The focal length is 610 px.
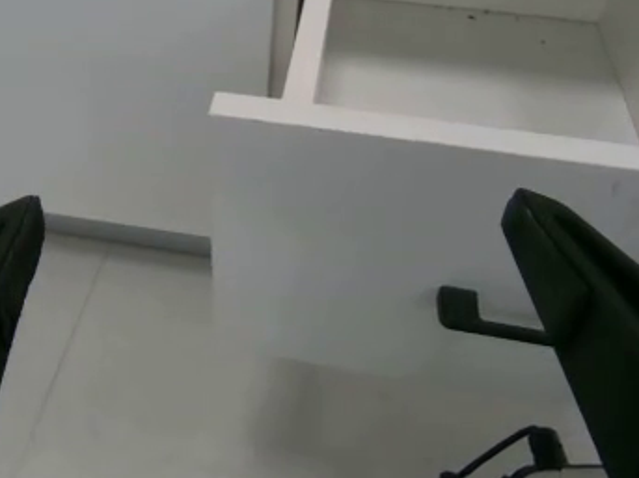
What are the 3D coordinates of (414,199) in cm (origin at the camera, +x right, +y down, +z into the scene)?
(4.4, -1.8, 29.6)

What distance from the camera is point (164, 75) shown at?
0.55 meters

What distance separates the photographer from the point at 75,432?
0.63 metres

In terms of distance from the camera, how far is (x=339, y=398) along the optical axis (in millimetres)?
710

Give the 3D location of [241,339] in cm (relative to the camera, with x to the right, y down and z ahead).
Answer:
(-5.2, 6.7, 39.7)

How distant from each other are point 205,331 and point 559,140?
54.4cm

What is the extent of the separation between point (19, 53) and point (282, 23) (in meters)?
0.25

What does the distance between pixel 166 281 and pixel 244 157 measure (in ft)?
1.74

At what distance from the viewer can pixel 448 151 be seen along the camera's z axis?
0.27 metres

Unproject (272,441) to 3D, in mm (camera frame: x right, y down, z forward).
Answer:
(-52, 224, 664)

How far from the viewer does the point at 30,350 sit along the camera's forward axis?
68.7cm

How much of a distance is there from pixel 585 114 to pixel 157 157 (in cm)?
40.1

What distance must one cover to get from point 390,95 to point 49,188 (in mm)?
399

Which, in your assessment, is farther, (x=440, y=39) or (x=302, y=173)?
(x=440, y=39)

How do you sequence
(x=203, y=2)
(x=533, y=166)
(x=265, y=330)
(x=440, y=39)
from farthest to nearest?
(x=440, y=39) > (x=203, y=2) > (x=265, y=330) > (x=533, y=166)

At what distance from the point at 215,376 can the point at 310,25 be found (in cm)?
45.9

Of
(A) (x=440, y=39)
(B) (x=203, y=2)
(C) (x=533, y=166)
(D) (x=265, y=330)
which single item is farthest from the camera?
(A) (x=440, y=39)

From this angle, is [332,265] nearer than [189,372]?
Yes

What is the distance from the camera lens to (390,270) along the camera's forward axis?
0.34 meters

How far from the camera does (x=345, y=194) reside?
297mm

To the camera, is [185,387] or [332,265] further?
[185,387]

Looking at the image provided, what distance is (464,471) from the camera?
663 millimetres

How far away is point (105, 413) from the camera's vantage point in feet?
2.14
